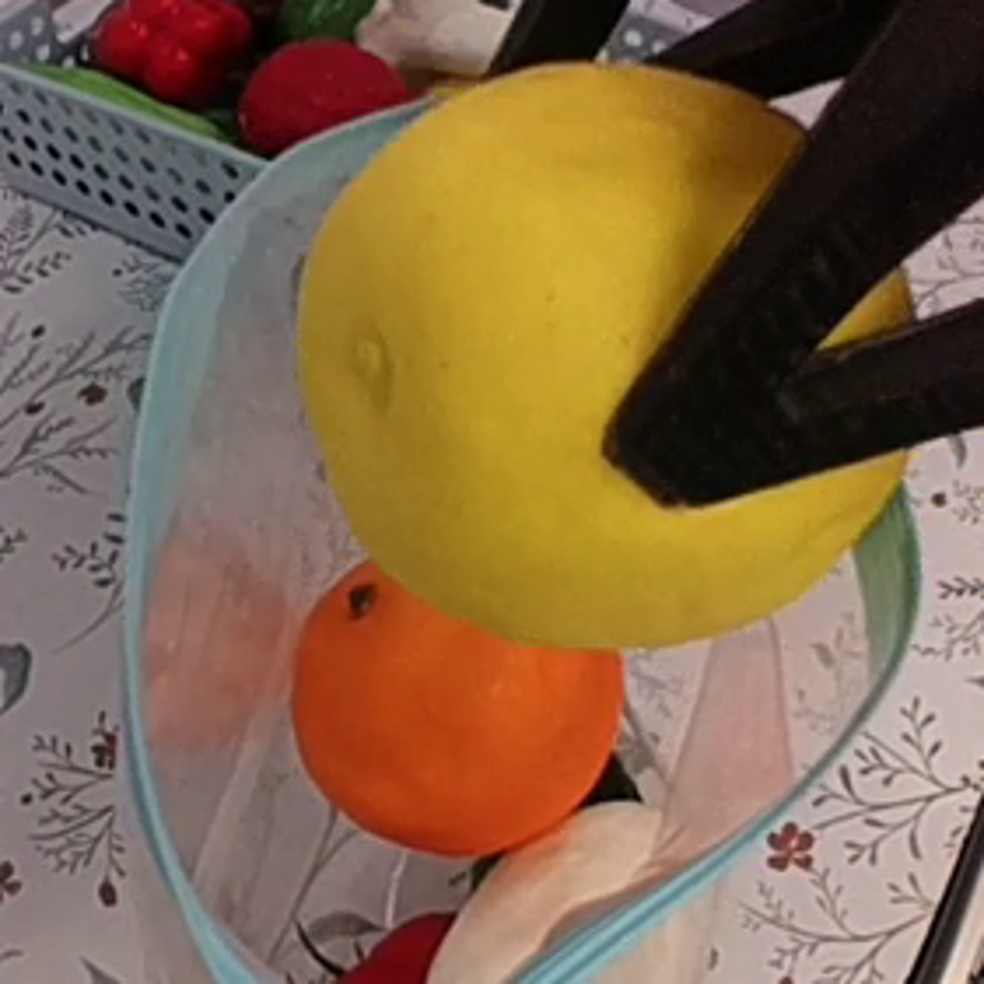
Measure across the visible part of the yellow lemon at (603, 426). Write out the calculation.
Real span ≈ 6.8 cm
Edges: (495, 83), (671, 641)
Apparent span = √((671 - 495)² + (641 - 83)²) = 585 px
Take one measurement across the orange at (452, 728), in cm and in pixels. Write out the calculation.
Real span ≈ 7.1 cm
Edges: (295, 672), (595, 780)
Apparent span = √((595 - 295)² + (780 - 672)²) = 319 px
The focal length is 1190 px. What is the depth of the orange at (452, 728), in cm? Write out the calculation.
Distance = focal length × real span / apparent span = 1190 × 7.1 / 319 = 26.5 cm
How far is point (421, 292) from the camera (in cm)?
12.5
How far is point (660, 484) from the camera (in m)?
0.12
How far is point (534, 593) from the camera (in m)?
0.13
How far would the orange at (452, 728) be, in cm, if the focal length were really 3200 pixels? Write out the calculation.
Distance = focal length × real span / apparent span = 3200 × 7.1 / 319 = 71.2 cm
